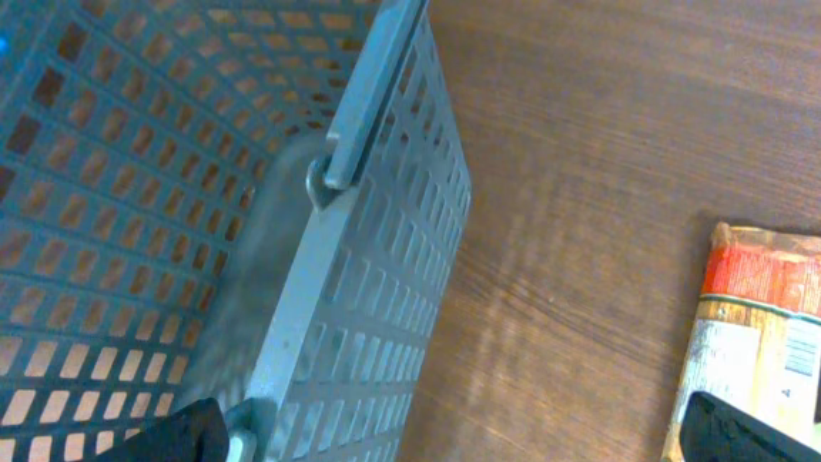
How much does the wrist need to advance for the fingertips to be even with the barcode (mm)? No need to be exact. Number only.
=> 202
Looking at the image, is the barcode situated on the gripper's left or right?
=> right
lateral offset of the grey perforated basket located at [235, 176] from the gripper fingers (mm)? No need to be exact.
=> left 214
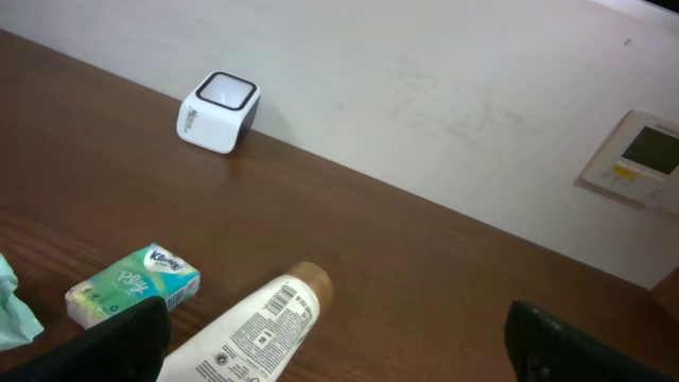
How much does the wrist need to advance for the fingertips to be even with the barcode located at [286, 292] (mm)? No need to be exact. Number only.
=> 137
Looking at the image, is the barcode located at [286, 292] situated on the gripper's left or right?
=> left
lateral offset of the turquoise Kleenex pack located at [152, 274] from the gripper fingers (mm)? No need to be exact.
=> left 141
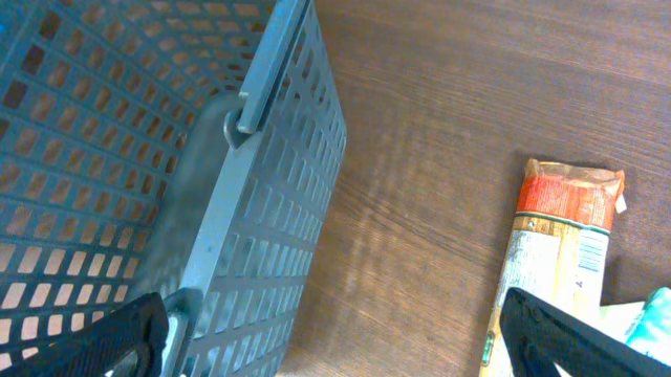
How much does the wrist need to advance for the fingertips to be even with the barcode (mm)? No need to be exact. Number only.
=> 203
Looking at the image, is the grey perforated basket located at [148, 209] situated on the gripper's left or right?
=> left
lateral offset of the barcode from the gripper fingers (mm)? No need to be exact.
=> right 250
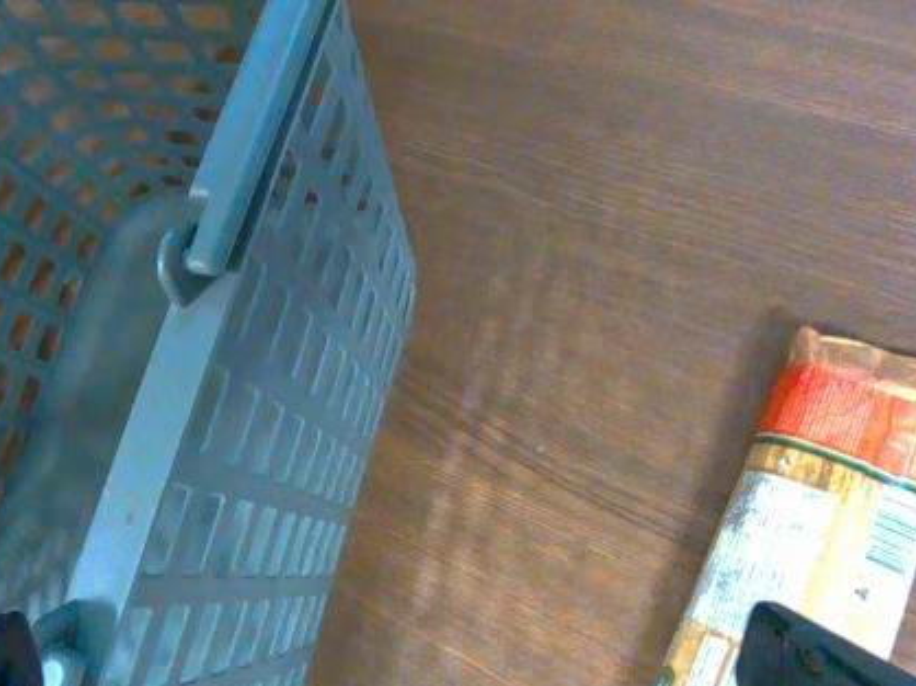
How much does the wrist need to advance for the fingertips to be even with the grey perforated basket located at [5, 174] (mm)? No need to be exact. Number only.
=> 344
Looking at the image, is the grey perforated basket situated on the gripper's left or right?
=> left
